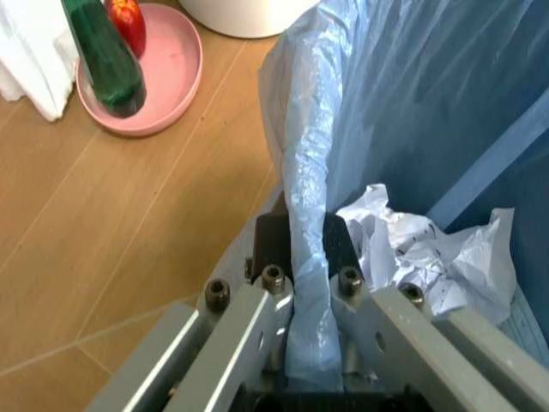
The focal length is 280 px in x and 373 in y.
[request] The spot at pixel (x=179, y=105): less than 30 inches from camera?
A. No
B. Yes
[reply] B
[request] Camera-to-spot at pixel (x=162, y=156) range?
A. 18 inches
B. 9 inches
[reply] A
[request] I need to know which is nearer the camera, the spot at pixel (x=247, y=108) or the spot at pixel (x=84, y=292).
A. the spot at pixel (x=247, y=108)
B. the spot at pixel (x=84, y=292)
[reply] B
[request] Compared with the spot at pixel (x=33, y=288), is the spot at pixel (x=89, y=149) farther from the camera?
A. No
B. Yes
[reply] B
